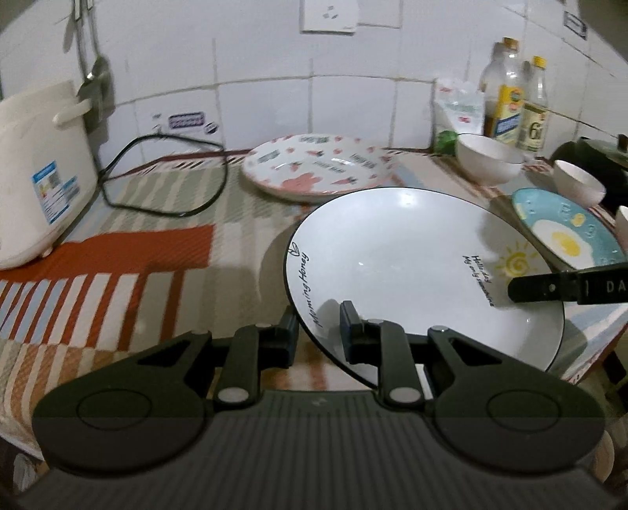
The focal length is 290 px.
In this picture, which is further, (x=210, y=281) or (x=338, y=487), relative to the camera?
(x=210, y=281)

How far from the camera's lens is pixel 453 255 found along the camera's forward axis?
0.218 m

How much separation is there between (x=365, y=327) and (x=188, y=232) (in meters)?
0.256

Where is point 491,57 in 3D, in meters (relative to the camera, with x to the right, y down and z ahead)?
(0.349, -0.369, 0.420)

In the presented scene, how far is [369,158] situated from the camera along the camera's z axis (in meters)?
0.416

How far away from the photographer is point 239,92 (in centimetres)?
41.8

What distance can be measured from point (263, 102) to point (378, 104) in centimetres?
20.0

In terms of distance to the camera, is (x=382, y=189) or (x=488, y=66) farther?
(x=488, y=66)

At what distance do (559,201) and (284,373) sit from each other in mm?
451

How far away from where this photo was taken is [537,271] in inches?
7.07

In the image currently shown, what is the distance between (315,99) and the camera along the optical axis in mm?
449

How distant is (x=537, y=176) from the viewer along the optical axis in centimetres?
46.7

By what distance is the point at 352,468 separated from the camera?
40 mm

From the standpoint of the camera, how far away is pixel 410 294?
19.7 cm

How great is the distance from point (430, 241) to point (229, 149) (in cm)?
38.4

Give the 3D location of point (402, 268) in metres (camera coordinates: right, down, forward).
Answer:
(0.064, 0.020, 0.212)

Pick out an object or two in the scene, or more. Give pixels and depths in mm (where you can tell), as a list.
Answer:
- white plate (412, 271): 210 mm
- rice cooker (39, 173)
- pink rabbit plate (318, 169): 411 mm
- striped cloth (130, 255): 271 mm

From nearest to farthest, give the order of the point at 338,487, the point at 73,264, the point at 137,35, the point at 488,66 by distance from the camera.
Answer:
the point at 338,487, the point at 73,264, the point at 137,35, the point at 488,66
